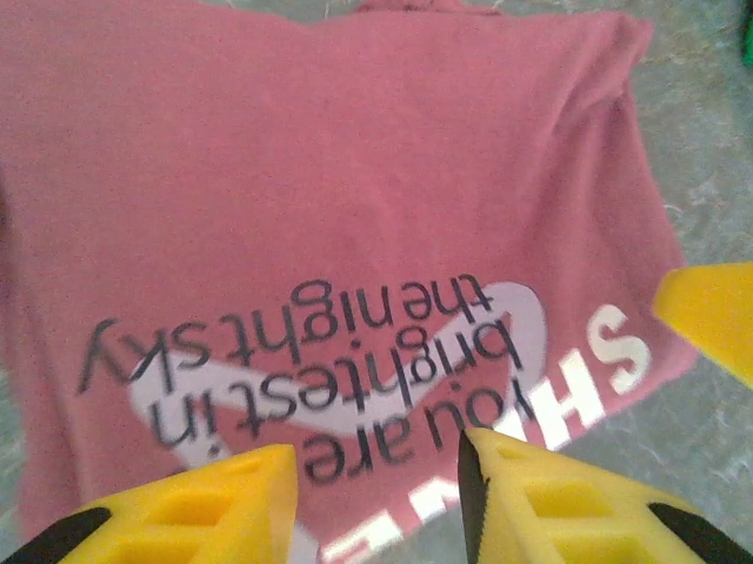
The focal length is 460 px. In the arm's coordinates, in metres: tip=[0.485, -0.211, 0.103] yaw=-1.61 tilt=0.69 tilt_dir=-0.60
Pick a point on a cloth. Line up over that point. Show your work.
Cloth: at (365, 234)
Going straight down, the gripper lands at: (305, 413)
Offset right in the picture ≈ 0.025 m
Offset up in the picture ≈ 0.062 m
Picture right, in the arm's axes = (cos(yaw), sin(yaw)) = (cos(-1.61), sin(-1.61)) = (-0.039, -0.999)
Picture up, in the arm's axes = (-sin(yaw), cos(yaw)) = (0.999, -0.039)
Move = offset right · picture right + offset up · picture up = 0.025 · (-0.039, -0.999) + 0.062 · (0.999, -0.039) = (0.061, -0.027) m
Goal = tip + move = (0.485, -0.211) + (0.061, -0.027) = (0.546, -0.238) m
Length of the move = √(0.061² + (-0.027)²) = 0.067 m
Lined up already (within 0.02 m)? 0.067 ≥ 0.02, so no
